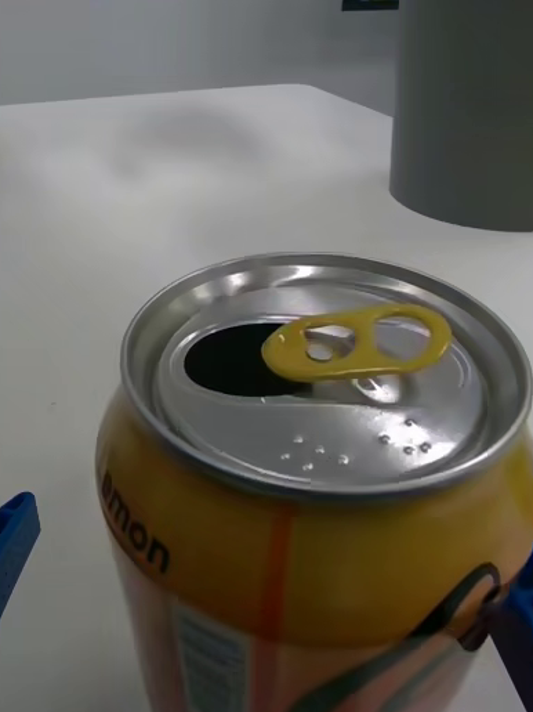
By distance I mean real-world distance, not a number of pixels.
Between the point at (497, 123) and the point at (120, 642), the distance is 38.9 cm.
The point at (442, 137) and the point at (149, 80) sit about 143.5 cm from each other.
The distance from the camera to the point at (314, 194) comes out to 49.4 cm.
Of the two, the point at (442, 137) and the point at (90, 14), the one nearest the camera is the point at (442, 137).
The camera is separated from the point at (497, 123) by 38.0 cm.
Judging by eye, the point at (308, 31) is 162.4 cm from the camera.
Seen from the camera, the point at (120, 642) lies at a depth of 15.8 cm.
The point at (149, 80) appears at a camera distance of 158.7 cm.
